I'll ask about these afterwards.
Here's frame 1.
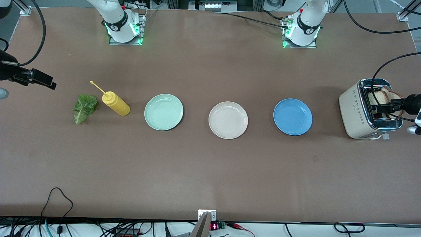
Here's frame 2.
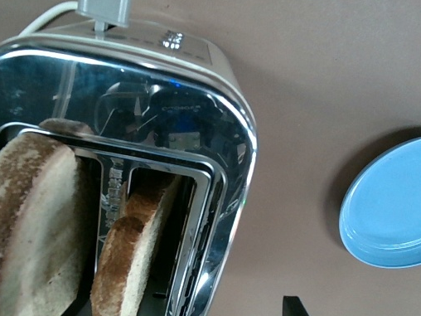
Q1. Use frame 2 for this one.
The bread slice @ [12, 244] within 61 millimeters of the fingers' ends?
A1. No.

